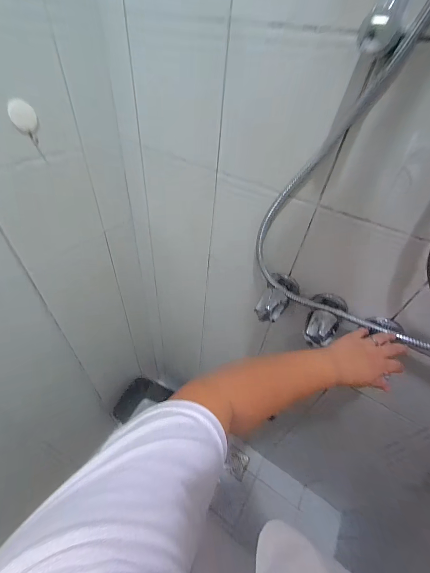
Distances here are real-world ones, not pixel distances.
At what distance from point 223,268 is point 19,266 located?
0.44 meters

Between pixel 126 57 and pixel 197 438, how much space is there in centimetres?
61.1

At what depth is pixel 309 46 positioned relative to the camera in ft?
1.04

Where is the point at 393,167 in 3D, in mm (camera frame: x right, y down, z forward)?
(241, -161, 335)

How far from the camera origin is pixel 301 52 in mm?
324

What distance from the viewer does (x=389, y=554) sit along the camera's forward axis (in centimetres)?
142.7

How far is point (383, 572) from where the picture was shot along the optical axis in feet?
4.64

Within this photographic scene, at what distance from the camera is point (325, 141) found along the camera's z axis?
359 mm

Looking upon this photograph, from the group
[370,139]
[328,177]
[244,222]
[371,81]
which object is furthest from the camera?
[244,222]

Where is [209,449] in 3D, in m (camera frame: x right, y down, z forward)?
(-0.005, 0.147, 0.224)

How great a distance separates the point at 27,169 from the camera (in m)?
0.45

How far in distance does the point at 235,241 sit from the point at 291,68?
0.977 feet

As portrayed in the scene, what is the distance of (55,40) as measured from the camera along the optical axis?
40.0 cm

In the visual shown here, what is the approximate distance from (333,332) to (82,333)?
67.2 cm

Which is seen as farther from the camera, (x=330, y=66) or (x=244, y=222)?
(x=244, y=222)

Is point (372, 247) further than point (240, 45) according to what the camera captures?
Yes

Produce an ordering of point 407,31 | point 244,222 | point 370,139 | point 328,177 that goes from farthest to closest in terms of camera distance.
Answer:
point 244,222 > point 328,177 > point 370,139 > point 407,31

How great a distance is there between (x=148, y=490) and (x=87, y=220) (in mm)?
587

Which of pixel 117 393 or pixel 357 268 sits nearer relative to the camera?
pixel 357 268

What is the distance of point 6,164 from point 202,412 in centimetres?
50.3

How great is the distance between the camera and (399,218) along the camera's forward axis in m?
0.37

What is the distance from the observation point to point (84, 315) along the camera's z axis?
2.337ft

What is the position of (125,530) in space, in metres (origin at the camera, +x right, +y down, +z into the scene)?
(-0.049, 0.135, 0.137)
